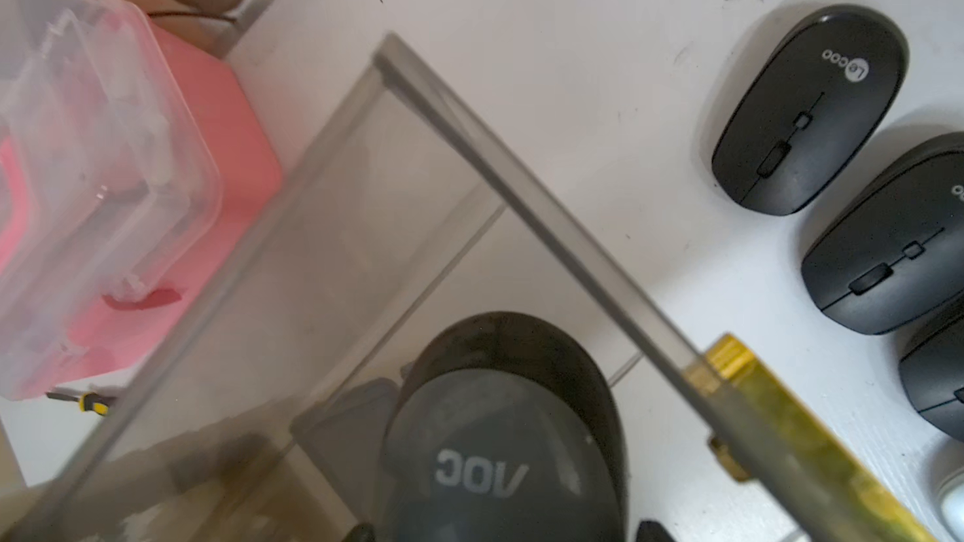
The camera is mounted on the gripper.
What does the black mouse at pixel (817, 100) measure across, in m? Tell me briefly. 0.056 m wide.
